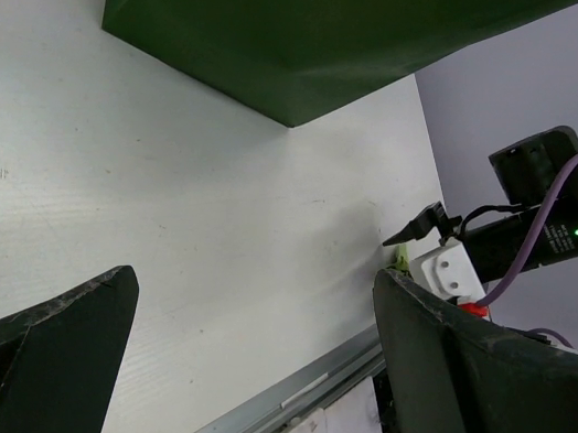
| distance from camera to point (40,95) (m) | 0.273 |
| farther item, point (530,108) vs point (182,173) | point (530,108) |
| point (506,169) depth from viewpoint (m) | 0.407 |
| point (63,117) observed depth (m) | 0.281 |
| camera range to point (331,317) (m) | 0.456 |
| dist point (393,220) to point (63,117) (m) | 0.431 |
| point (393,220) z-depth (m) | 0.592 |
| d(point (40,95), point (331,317)) (m) | 0.332 |
